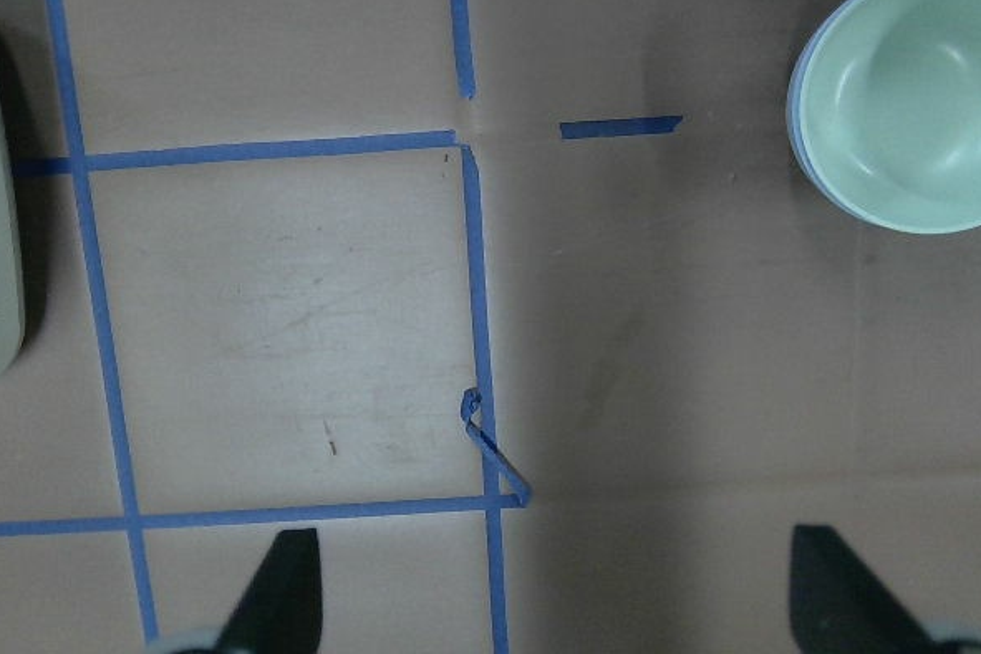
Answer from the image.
Work out how much the end effector should move sideways and vertically to point at the green bowl located at (905, 106). [centimetres] Roughly is fine. 22cm right and 11cm up, roughly.
